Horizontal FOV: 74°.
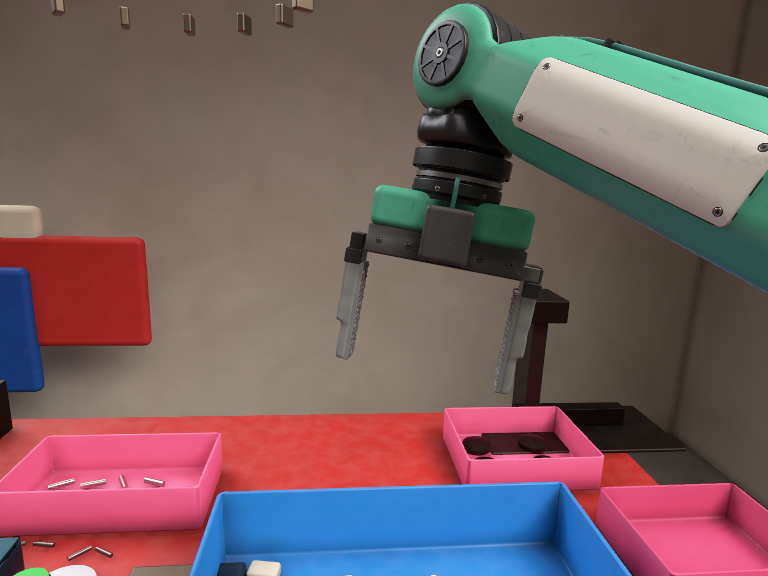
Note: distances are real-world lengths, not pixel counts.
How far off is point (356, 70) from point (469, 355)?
5.047 ft

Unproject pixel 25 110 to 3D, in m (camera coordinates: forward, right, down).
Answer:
(2.269, -1.590, -0.787)

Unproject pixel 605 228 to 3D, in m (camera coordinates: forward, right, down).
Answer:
(2.662, 1.152, -0.310)

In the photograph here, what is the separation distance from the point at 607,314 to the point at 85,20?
287.7 cm

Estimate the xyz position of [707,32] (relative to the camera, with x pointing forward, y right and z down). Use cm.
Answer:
(248.3, 157.0, -124.0)

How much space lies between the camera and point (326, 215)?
250.5 cm

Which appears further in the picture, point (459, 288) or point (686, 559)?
point (459, 288)

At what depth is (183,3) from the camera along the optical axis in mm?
2234

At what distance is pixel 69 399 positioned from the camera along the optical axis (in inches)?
101.98

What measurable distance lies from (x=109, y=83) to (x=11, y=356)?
125.4cm

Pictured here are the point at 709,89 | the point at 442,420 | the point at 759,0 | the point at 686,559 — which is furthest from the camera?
the point at 759,0

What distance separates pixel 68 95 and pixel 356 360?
5.948 feet

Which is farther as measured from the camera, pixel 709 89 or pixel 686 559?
pixel 686 559

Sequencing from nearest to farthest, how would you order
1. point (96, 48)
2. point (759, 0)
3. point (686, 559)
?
1. point (686, 559)
2. point (96, 48)
3. point (759, 0)

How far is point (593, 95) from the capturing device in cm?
25.8

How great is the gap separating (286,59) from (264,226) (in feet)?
2.526

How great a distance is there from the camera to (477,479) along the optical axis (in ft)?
3.512

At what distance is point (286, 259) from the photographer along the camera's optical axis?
8.319ft

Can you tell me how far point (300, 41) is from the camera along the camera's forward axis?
7.594 ft

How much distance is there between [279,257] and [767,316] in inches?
90.35

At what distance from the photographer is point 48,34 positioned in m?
2.210

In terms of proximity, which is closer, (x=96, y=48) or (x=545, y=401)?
(x=96, y=48)

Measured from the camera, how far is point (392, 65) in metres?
2.377
